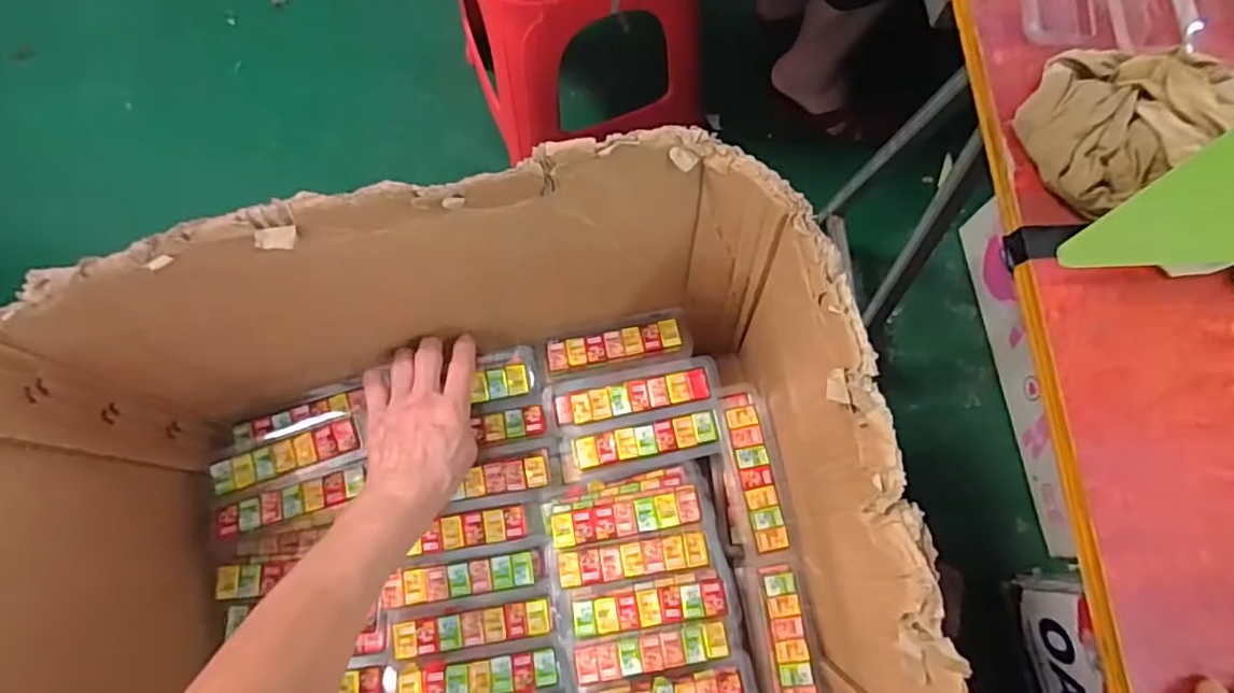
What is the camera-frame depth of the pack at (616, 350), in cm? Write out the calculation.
Opposite edges: (541, 359), (688, 330)
Actual size parallel to the image plane ~ 13.5 cm
Size in the image = sqrt((688 - 541)**2 + (359 - 330)**2) = 150 px
Focal length ~ 650 px
Distance = focal length * actual size / size in the image = 650 * 13.5 / 150 = 58.5 cm
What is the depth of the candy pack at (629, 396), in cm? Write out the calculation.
Opposite edges: (549, 407), (710, 378)
Actual size parallel to the image plane ~ 14.4 cm
Size in the image = sqrt((710 - 549)**2 + (407 - 378)**2) = 164 px
Distance = focal length * actual size / size in the image = 650 * 14.4 / 164 = 57.1 cm
